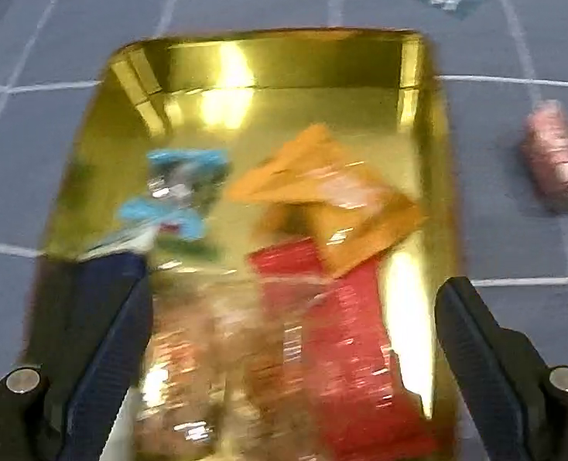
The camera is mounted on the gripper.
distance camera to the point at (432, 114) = 0.211 m.
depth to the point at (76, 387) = 0.075 m.
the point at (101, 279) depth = 0.206 m.
